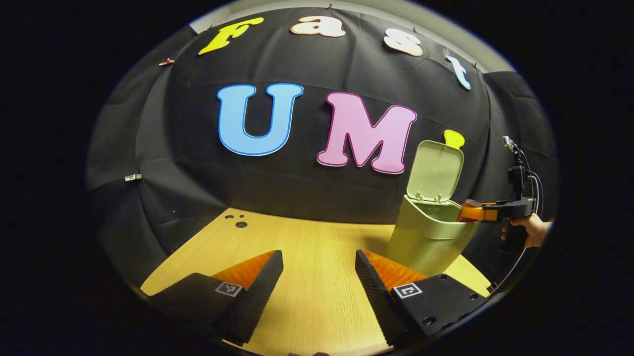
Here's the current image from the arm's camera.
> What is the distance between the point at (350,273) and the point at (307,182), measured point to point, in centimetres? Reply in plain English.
My estimate is 39.8 centimeters.
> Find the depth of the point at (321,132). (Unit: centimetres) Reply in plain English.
Roughly 51.5 centimeters.
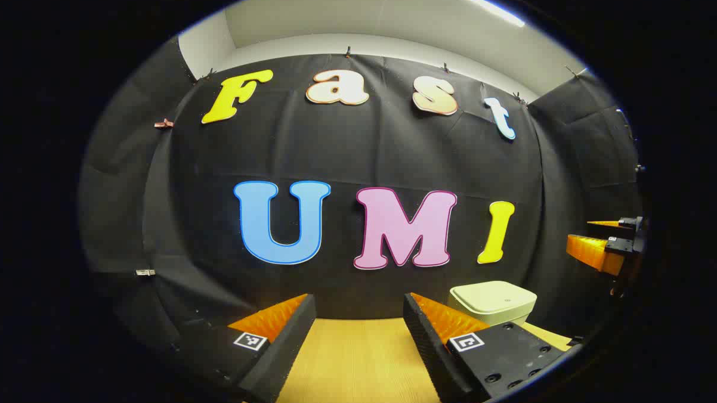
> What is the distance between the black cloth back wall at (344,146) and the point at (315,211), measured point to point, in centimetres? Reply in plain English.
My estimate is 25.6 centimeters.
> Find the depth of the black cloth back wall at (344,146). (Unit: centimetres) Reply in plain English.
Roughly 60.1 centimeters.
